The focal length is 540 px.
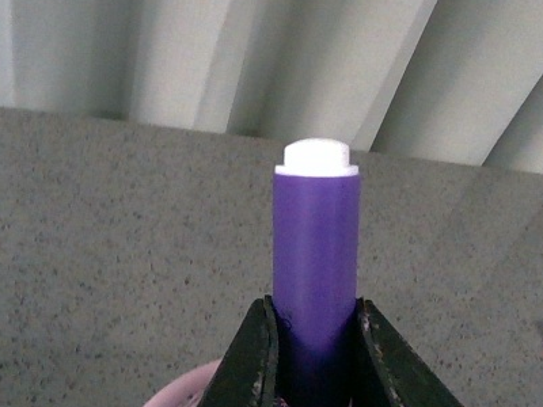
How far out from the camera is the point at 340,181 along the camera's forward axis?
0.086 m

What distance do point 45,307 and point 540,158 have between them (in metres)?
0.491

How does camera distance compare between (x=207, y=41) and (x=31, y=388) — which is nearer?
(x=31, y=388)

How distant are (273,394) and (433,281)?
0.316 metres

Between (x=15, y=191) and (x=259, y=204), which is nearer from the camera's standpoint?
(x=15, y=191)

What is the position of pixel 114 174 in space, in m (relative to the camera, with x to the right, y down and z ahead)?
(-0.104, -0.019, 0.356)

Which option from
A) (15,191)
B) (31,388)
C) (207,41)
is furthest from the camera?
(207,41)

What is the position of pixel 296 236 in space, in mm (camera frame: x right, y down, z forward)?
(4, 5, 87)

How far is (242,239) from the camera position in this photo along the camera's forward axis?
13.37 inches

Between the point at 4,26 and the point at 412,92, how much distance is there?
31.8 centimetres

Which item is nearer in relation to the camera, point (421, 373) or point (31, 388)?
point (421, 373)

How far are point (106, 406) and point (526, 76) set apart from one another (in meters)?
0.416

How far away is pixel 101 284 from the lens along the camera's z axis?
27.6cm

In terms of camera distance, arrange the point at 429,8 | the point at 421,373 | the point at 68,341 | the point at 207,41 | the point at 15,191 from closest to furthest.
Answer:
the point at 421,373, the point at 68,341, the point at 15,191, the point at 207,41, the point at 429,8

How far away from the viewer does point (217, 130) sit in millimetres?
435

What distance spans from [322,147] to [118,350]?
0.639 feet

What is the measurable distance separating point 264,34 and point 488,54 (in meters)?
0.186

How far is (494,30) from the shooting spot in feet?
1.421

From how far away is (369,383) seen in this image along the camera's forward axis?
8.2cm

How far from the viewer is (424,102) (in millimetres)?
473

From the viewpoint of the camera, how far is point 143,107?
1.361 ft

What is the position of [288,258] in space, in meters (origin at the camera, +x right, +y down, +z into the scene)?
(0.003, 0.009, 0.088)

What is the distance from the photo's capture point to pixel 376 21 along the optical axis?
1.286 ft
